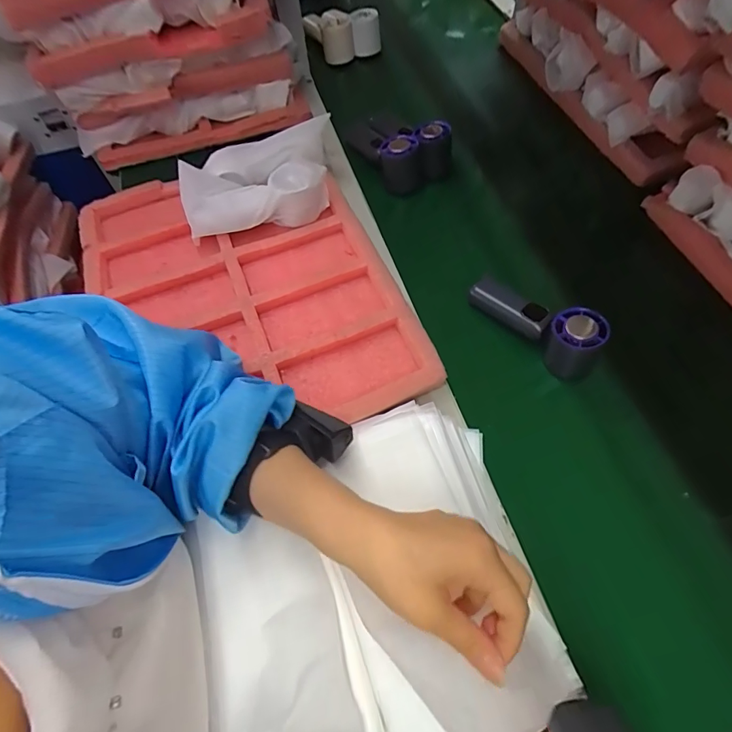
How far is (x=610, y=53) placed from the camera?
616 millimetres

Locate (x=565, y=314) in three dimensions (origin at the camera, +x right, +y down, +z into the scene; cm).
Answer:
(20.5, -5.3, 44.5)

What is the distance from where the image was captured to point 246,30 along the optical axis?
585 millimetres

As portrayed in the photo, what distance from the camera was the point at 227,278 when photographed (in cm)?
52.8

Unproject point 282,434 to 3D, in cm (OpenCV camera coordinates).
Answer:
(-6.7, 5.5, 34.5)

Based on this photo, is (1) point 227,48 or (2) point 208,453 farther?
(1) point 227,48

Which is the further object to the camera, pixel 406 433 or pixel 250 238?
pixel 250 238

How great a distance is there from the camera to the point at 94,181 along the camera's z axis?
0.84 metres

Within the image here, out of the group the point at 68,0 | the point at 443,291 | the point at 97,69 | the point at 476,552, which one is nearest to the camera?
the point at 476,552

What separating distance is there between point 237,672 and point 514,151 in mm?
1012

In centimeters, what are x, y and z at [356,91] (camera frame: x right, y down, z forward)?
(-1.9, -54.8, 86.3)

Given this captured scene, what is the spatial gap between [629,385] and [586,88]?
1.472ft

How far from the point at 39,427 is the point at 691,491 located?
29.96 inches

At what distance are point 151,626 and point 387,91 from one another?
0.97 m

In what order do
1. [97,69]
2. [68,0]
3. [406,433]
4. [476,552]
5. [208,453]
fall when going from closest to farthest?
[476,552] < [208,453] < [406,433] < [68,0] < [97,69]

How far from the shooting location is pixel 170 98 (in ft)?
1.99

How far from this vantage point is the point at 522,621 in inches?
10.31

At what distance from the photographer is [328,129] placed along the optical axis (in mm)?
591

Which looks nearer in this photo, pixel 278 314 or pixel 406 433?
pixel 406 433

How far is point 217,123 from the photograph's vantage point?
68.0 cm

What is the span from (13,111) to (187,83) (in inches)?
14.07

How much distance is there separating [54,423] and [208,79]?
617 millimetres

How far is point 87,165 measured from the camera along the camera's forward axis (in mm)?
821
